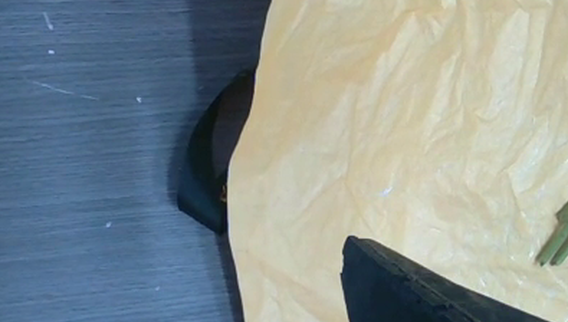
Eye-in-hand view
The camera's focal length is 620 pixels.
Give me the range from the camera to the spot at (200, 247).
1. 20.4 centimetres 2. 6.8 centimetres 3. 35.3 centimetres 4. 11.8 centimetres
3
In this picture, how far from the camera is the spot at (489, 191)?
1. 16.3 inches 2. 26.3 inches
1
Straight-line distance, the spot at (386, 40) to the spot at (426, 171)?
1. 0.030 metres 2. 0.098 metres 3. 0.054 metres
2
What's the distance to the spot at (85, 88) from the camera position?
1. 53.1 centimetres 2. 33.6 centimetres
2
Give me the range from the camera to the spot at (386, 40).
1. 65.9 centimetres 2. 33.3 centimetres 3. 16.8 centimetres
2
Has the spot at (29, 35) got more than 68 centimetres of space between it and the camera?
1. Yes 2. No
2
